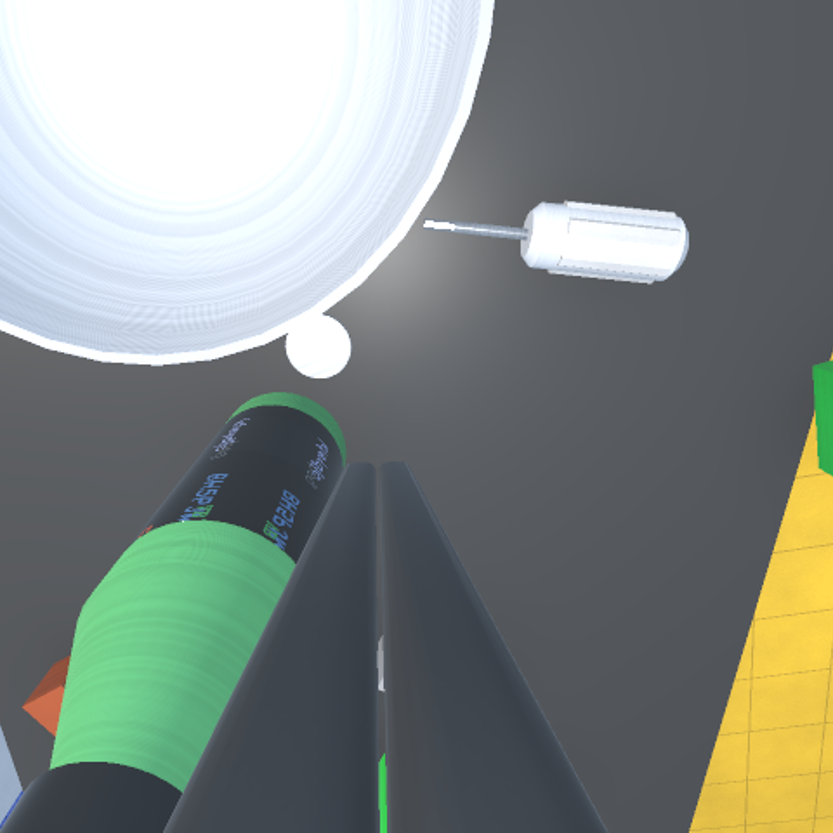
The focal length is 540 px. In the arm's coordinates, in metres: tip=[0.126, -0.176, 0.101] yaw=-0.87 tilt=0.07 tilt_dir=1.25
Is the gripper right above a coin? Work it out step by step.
Coin: pixel (320, 347)
Spot straight below the gripper: (384, 353)
Offset right in the image ≈ -0.024 m
Offset up in the image ≈ 0.003 m
Image right, in the arm's axes = (cos(yaw), sin(yaw)) = (cos(-0.87), sin(-0.87)) = (0.645, -0.764)
Image up, in the arm's axes = (-sin(yaw), cos(yaw)) = (0.764, 0.645)
Move = offset right × image right + offset up × image up = -0.024 × (0.645, -0.764) + 0.003 × (0.764, 0.645) = (-0.013, 0.020) m
New position = tip + move = (0.126, -0.176) + (-0.013, 0.020) = (0.113, -0.156) m
Distance to move = √((-0.013)² + 0.020²) = 0.024 m
Lined up (within 0.02 m)? 0.024 ≥ 0.02, so no
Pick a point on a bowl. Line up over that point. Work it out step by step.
Bowl: pixel (141, 155)
Spot straight below the gripper: (384, 353)
Offset right in the image ≈ -0.080 m
Offset up in the image ≈ 0.069 m
Image right, in the arm's axes = (cos(yaw), sin(yaw)) = (cos(-0.87), sin(-0.87)) = (0.645, -0.764)
Image up, in the arm's axes = (-sin(yaw), cos(yaw)) = (0.764, 0.645)
Move = offset right × image right + offset up × image up = -0.080 × (0.645, -0.764) + 0.069 × (0.764, 0.645) = (0.001, 0.106) m
New position = tip + move = (0.126, -0.176) + (0.001, 0.106) = (0.127, -0.070) m
Distance to move = √(0.001² + 0.106²) = 0.106 m
Lined up already (within 0.02 m)? 0.106 ≥ 0.02, so no
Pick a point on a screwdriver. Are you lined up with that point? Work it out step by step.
Screwdriver: pixel (592, 240)
Spot straight below the gripper: (384, 353)
Offset right in the image ≈ 0.065 m
Offset up in the image ≈ 0.040 m
Image right, in the arm's axes = (cos(yaw), sin(yaw)) = (cos(-0.87), sin(-0.87)) = (0.645, -0.764)
Image up, in the arm's axes = (-sin(yaw), cos(yaw)) = (0.764, 0.645)
Move = offset right × image right + offset up × image up = 0.065 × (0.645, -0.764) + 0.040 × (0.764, 0.645) = (0.072, -0.024) m
New position = tip + move = (0.126, -0.176) + (0.072, -0.024) = (0.198, -0.200) m
Distance to move = √(0.072² + (-0.024)²) = 0.076 m
Lined up (within 0.02 m)? 0.076 ≥ 0.02, so no
